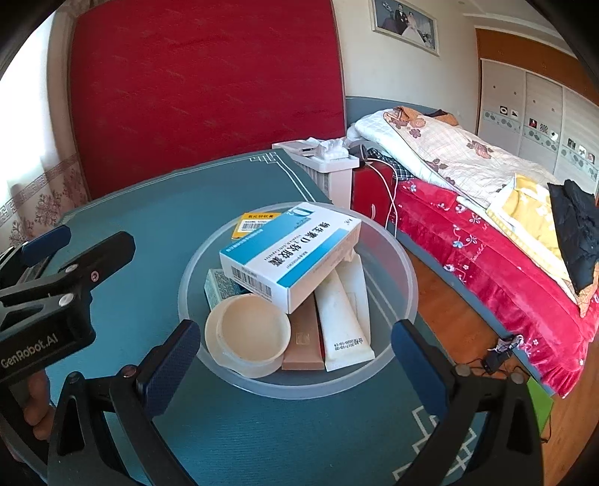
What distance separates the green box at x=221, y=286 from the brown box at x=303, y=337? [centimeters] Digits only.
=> 8.1
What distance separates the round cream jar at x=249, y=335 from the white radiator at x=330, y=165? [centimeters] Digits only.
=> 86.2
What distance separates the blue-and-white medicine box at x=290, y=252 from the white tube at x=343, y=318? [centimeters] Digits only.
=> 6.6
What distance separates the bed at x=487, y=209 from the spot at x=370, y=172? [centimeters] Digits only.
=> 63.3
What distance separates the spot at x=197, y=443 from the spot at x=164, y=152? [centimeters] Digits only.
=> 131.1
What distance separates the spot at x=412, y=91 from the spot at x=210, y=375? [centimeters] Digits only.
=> 270.6
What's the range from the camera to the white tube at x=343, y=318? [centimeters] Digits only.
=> 17.3
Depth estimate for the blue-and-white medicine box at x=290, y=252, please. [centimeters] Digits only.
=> 16.1
